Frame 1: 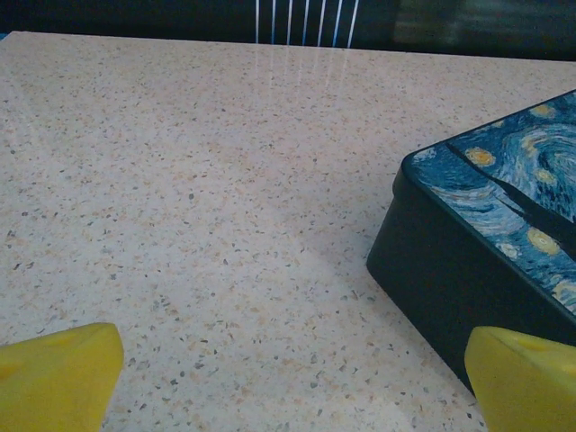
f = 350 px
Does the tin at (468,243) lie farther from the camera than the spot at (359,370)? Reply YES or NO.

NO

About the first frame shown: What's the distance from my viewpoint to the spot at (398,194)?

6.1 in

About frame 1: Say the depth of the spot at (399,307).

7.4 in

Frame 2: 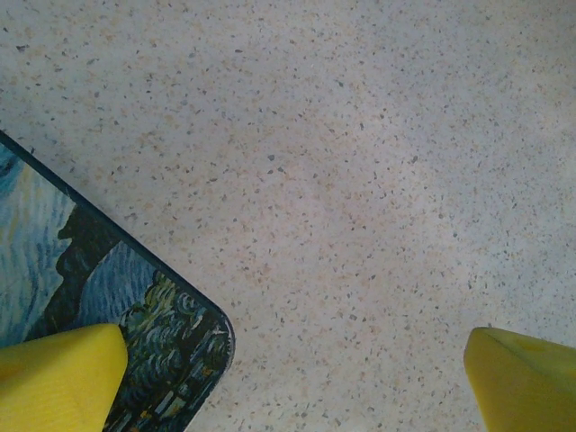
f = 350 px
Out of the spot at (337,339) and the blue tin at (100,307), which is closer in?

the blue tin at (100,307)

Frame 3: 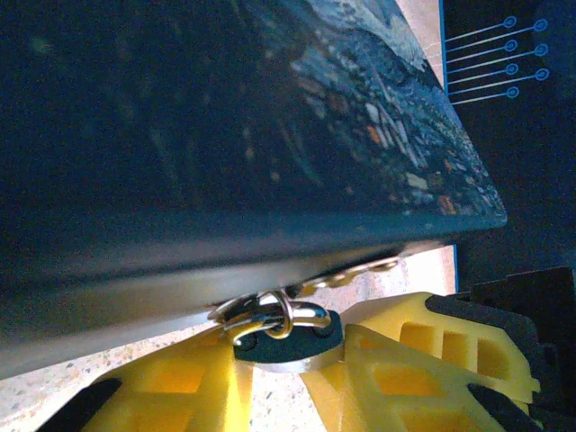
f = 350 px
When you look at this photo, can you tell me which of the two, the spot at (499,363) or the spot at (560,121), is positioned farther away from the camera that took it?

the spot at (560,121)

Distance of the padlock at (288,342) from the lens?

3.3 in

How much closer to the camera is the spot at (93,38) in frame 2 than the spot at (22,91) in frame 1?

4.8 in

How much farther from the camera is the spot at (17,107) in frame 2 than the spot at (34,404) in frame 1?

3.9 in

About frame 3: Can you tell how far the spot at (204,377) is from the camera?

2.6 in

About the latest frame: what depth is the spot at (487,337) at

4.2 in

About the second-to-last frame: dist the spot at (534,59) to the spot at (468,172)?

6.5 in

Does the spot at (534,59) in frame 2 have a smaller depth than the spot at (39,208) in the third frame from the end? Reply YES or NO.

NO

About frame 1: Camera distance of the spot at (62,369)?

2.8 in

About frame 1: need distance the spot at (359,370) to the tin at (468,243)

3.1 in

